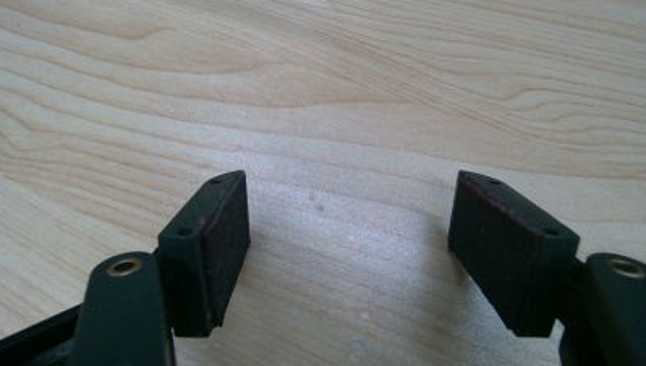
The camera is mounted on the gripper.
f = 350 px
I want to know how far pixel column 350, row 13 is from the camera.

16 cm

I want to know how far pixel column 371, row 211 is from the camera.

11 cm

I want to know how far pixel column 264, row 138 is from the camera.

13 cm

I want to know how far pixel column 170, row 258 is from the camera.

7 cm

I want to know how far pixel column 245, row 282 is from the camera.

10 cm

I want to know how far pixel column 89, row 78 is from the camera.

14 cm

